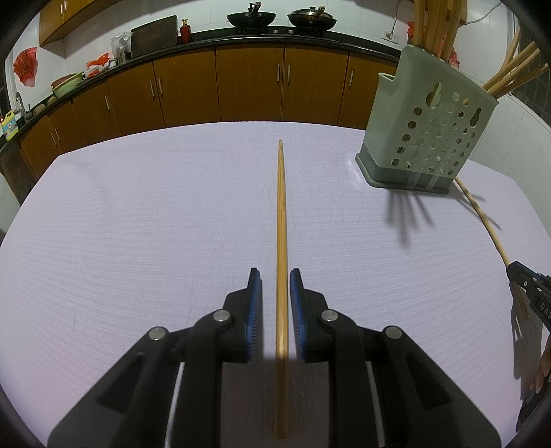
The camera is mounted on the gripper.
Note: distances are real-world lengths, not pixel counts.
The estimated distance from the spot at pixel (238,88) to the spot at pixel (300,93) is 0.37 metres.
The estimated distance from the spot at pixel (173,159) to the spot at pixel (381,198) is 0.23 metres.
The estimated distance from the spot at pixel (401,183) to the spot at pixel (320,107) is 1.20 metres.
